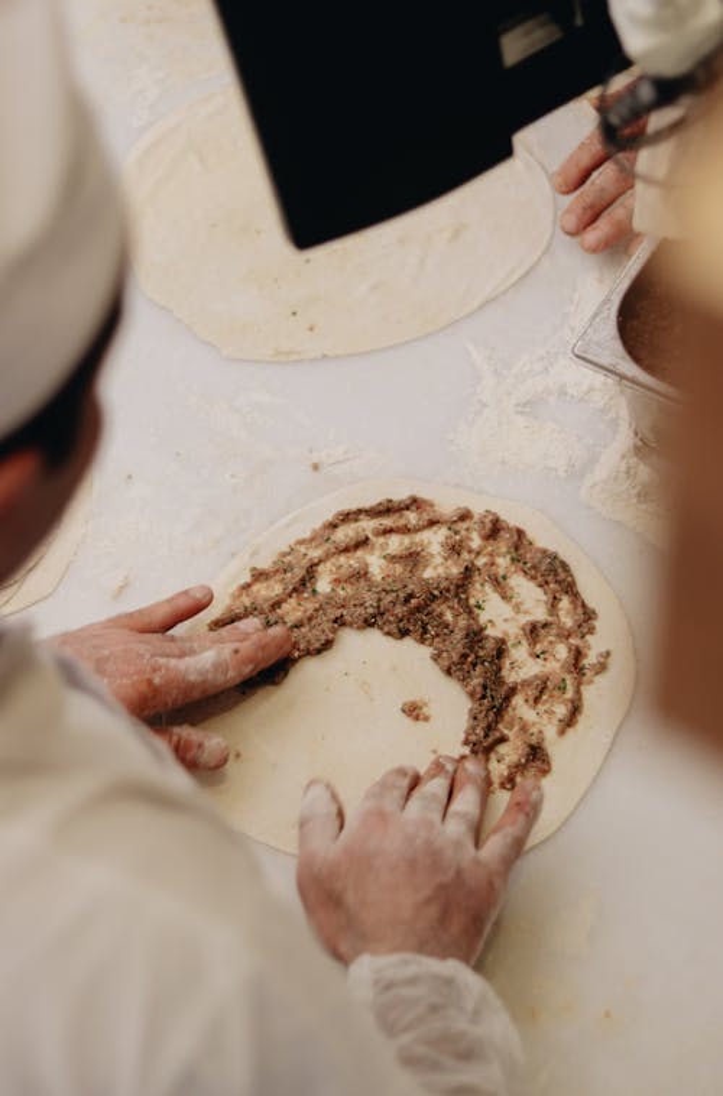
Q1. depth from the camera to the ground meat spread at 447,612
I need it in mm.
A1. 819 millimeters.

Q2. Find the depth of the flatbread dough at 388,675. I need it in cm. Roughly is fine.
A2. 81 centimeters.

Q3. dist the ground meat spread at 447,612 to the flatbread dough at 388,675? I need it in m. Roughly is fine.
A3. 0.05 meters.

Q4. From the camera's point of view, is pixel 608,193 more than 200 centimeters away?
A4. No.

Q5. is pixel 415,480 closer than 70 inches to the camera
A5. Yes.

